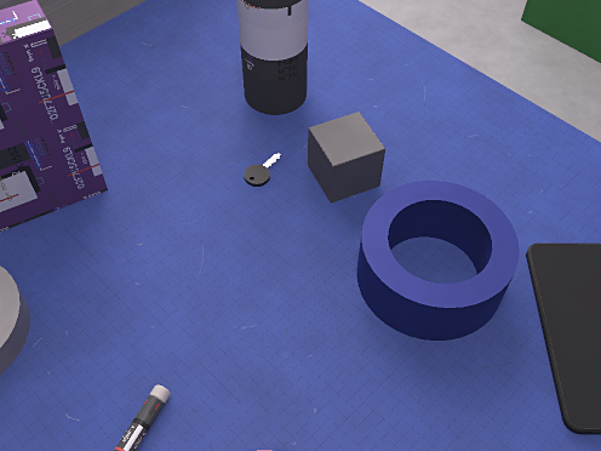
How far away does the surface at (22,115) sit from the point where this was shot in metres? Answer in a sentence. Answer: The surface at (22,115) lies at roughly 0.497 m from the camera.
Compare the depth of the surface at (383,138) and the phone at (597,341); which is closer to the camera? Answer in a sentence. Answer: In this photo, of the surface at (383,138) and the phone at (597,341), the one closer to the camera is the phone at (597,341).
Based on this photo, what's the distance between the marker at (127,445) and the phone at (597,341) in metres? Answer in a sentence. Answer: The distance of the marker at (127,445) from the phone at (597,341) is about 0.339 m.
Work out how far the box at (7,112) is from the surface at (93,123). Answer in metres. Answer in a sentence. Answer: The box at (7,112) and the surface at (93,123) are 0.155 m apart.
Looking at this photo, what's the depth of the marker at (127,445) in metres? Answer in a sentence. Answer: The range from the camera to the marker at (127,445) is 0.447 m.
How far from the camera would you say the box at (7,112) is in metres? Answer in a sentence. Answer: The box at (7,112) is at a depth of 0.489 m.
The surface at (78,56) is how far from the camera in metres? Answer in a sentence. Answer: The distance from the camera to the surface at (78,56) is 0.699 m.
